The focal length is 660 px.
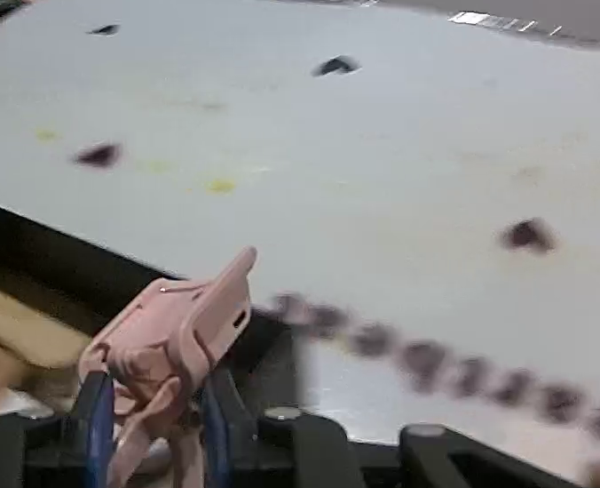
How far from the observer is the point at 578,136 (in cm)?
42.2

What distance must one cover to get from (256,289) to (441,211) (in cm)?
11.9

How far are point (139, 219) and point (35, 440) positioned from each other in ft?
1.044

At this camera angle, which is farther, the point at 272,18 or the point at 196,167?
the point at 272,18

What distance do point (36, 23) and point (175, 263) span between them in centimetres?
43.6

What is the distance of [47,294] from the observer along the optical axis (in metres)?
0.314

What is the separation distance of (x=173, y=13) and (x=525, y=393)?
1.642 ft

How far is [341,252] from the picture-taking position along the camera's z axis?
0.364m

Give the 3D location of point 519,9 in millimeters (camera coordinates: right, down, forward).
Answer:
(418, -416, 1112)

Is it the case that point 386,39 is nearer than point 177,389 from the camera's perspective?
No

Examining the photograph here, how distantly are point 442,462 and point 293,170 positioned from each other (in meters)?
0.345

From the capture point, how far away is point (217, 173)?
1.389ft

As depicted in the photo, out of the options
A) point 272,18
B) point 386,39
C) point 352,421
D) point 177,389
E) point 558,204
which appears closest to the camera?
point 177,389

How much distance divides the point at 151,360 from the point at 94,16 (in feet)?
2.008

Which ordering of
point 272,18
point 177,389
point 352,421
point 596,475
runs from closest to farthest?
point 177,389 < point 596,475 < point 352,421 < point 272,18

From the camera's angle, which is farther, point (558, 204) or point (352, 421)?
point (558, 204)

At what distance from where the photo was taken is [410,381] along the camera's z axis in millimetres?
298

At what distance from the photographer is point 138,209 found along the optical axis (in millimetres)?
402

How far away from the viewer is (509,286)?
33.5 cm

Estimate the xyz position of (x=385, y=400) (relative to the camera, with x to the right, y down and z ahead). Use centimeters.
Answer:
(4.0, 7.0, 29.2)

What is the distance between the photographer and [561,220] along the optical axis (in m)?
0.366

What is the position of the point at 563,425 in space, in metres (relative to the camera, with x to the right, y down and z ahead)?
(0.121, 0.080, 0.273)

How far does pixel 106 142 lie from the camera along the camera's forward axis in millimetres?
462
